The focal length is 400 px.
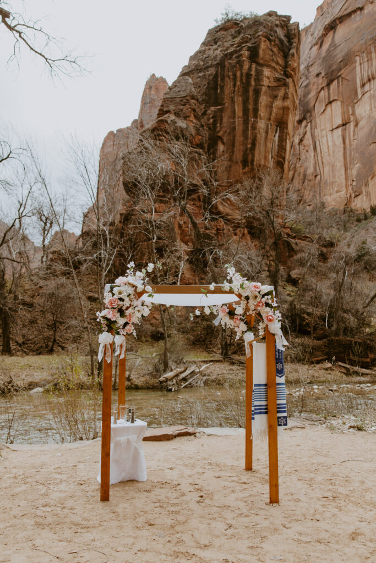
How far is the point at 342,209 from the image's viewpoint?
3822cm

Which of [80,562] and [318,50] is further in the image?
[318,50]

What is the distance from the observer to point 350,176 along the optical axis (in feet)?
129

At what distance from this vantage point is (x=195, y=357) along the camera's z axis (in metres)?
20.3

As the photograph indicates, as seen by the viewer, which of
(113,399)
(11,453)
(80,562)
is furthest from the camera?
(113,399)

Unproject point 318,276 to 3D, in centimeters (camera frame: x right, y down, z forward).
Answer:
(806, -29, 2494)

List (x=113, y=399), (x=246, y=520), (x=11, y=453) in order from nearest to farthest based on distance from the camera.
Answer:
(x=246, y=520)
(x=11, y=453)
(x=113, y=399)

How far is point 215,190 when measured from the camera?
2589 centimetres

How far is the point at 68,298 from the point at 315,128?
109 feet

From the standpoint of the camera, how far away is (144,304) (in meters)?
5.09

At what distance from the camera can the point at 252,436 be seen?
4.84 meters

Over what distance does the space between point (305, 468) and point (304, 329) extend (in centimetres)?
1667

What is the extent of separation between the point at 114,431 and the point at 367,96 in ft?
138

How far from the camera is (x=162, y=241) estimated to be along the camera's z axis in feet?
75.7

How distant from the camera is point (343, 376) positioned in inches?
661

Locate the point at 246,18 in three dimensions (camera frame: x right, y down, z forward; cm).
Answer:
(420, -1892, 2905)

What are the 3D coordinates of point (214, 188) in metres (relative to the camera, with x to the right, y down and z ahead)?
(1.65, -5.72, 24.73)

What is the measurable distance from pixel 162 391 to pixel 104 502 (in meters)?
10.3

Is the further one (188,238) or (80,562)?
(188,238)

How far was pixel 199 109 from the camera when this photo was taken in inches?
1061

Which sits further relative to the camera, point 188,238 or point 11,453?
point 188,238

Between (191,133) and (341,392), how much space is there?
18.3m

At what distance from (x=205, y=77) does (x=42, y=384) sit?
2301 cm
